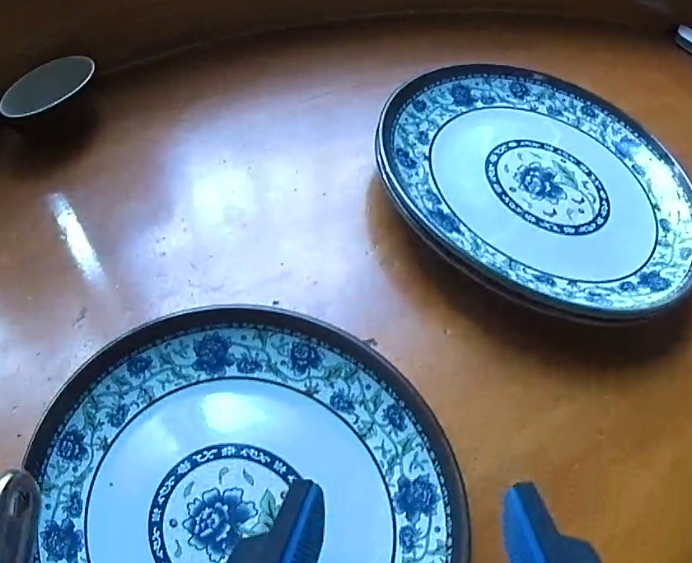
Question: Which lies at the greater depth: the surface at [123, 222] or the surface at [554, 433]?
Answer: the surface at [123, 222]

Question: Determine the distance from the surface at [588, 338] to the surface at [373, 40]. Give it in m. Round it.
Answer: 0.24 metres

Question: So how far away from us is the surface at [373, 40] in this picture in m? Round it.
Answer: 0.32 metres

Question: Find the distance between the surface at [579, 382] and the camera. Give it in m. Round it.
Answer: 0.19 metres

Question: The surface at [588, 338] is further than the surface at [81, 462] by how much in m? Round it.
Answer: 0.05 metres

Question: Distance from the surface at [589, 51] to the surface at [81, 462] in m? Round it.
Answer: 0.44 metres

Question: Where along the depth axis is the surface at [589, 51], counting from the camera in m? Round it.
Answer: 0.36 metres

